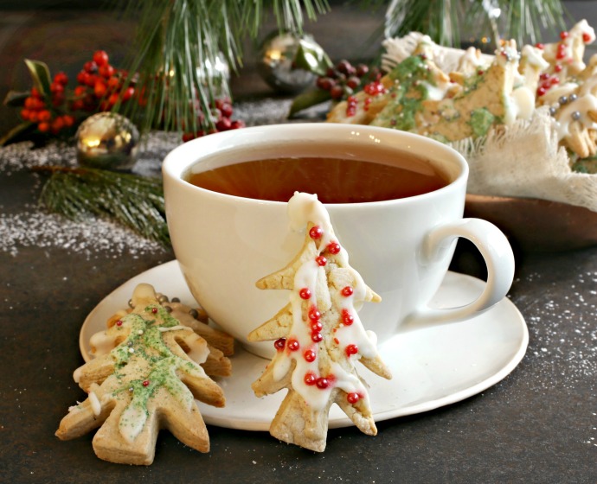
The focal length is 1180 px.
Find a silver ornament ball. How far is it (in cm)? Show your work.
Position in the image: (107, 142)
Opposite edges: (76, 136), (138, 148)
Size in pixels = √((138 − 76)² + (148 − 136)²) = 63 px
Physical size ≈ 3.3 cm
Distance from the camera = focal length × physical size / size in pixels = 1180 × 3.3 / 63 = 61.8 cm
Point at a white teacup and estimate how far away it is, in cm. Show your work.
Position in the image: (362, 230)
Opposite edges: (168, 214), (510, 251)
Size in pixels = √((510 − 168)² + (251 − 214)²) = 344 px
Physical size ≈ 11.6 cm
Distance from the camera = focal length × physical size / size in pixels = 1180 × 11.6 / 344 = 39.8 cm
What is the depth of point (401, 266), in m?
0.394
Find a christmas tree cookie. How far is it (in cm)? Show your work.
Position in the image: (318, 335)
Opposite edges: (313, 195), (318, 449)
Size in pixels = √((318 − 313)² + (449 − 195)²) = 254 px
Physical size ≈ 7.9 cm
Distance from the camera = focal length × physical size / size in pixels = 1180 × 7.9 / 254 = 36.7 cm
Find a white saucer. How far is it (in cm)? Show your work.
Position in the image: (407, 358)
Opposite edges: (82, 347), (522, 358)
Size in pixels = √((522 − 82)² + (358 − 347)²) = 440 px
Physical size ≈ 15.4 cm
Distance from the camera = focal length × physical size / size in pixels = 1180 × 15.4 / 440 = 41.3 cm
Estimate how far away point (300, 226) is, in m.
0.374
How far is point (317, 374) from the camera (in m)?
0.365
